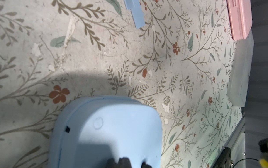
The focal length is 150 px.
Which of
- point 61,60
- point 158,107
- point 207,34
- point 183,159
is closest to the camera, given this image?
point 61,60

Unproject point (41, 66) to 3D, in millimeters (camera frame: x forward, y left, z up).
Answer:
(96, 66, 11)

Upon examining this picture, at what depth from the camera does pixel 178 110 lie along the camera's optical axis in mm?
235

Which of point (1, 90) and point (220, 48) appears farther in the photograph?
point (220, 48)

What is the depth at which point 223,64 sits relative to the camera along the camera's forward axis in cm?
38.3

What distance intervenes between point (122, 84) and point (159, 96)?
0.218ft

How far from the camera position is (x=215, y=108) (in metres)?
0.35

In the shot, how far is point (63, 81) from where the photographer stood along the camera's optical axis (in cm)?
10.8

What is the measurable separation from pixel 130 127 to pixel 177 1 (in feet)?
0.65

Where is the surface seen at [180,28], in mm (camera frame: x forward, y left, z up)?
(232, -68, 79)

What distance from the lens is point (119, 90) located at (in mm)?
149

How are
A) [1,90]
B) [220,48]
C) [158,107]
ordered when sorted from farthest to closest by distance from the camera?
[220,48]
[158,107]
[1,90]

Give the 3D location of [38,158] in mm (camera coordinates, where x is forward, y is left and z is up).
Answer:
(97, 68, -49)

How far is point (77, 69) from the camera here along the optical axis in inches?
4.57

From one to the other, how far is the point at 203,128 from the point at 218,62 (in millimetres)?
145

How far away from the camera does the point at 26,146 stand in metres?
0.09

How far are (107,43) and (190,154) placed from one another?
233mm

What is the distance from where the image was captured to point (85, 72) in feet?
0.40

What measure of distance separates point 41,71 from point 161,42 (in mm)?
149

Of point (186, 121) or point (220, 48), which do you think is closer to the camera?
point (186, 121)

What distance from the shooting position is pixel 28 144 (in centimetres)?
9.2

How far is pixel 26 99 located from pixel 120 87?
0.08m

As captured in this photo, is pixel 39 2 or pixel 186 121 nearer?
pixel 39 2
